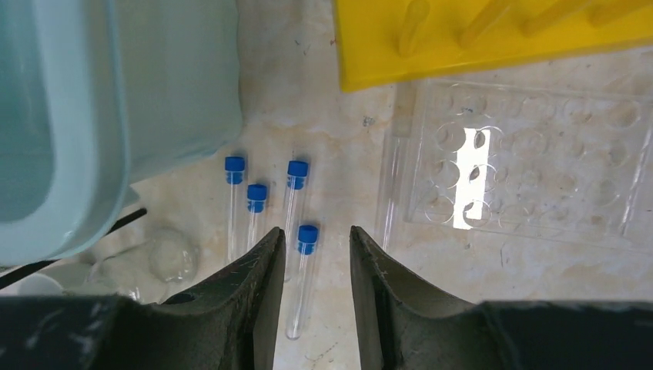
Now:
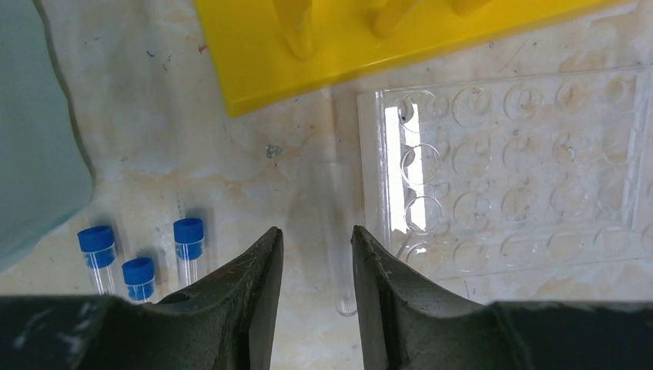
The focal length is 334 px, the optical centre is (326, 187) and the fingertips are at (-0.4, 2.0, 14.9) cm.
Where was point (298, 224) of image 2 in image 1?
[375, 179]
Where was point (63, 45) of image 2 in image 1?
[244, 31]
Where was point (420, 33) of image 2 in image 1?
[492, 47]
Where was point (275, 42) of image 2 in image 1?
[387, 43]
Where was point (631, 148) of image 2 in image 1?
out of view
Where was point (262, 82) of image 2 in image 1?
[373, 70]
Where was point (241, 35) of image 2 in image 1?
[363, 35]
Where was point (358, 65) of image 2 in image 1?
[443, 65]
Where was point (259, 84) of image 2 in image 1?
[370, 71]
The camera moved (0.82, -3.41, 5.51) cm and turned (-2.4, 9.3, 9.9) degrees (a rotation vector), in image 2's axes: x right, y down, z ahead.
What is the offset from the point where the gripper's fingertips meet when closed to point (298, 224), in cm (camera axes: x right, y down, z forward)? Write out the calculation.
Same point in image 1: (375, 179)
Lens distortion: small
Without the rotation = (375, 179) rotated by (2.4, -9.3, -9.9) degrees = (317, 162)
Parallax in y = 162 - 224 = -62 px
Pixels from centre = 162 - 187 = -25 px
Depth = (focal length * move down - pixels from centre * move ahead) / parallax = (334 * (-3.41) - (-25) * 5.51) / (-62) = (-1138.94 - (-137.75)) / (-62) = -1001.19 / (-62) = 16.1 cm
Right of the camera = (x - centre x) * depth / focal length = (298 - 326) * 16.1 / 334 = -1.3 cm
Down from the camera = (y - centre y) * depth / focal length = (224 - 187) * 16.1 / 334 = 1.8 cm
Offset = (right, down, depth) - fingertips = (-1.3, 1.8, 16.1) - (-0.4, 2.0, 14.9) = (-0.9, -0.2, 1.2) cm
Is that point where the fingertips would close? maybe
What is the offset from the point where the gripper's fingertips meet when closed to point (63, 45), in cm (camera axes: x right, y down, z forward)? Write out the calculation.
Same point in image 1: (244, 31)
Lens distortion: small
Without the rotation = (244, 31) rotated by (2.4, -9.3, -9.9) degrees = (152, 26)
Parallax in x = 152 - 63 = 89 px
Pixels from centre = 152 - 326 = -174 px
Depth = (focal length * move right - pixels from centre * move ahead) / parallax = (334 * 0.82 - (-174) * 5.51) / 89 = (273.88 - (-958.74)) / 89 = 1232.62 / 89 = 13.8 cm
Right of the camera: about -11.0 cm
Down from the camera: about -6.0 cm
Offset = (right, down, depth) - fingertips = (-11.0, -6.0, 13.8) - (-0.4, 2.0, 14.9) = (-10.6, -8.0, -1.1) cm
Is that point where the fingertips would close? no
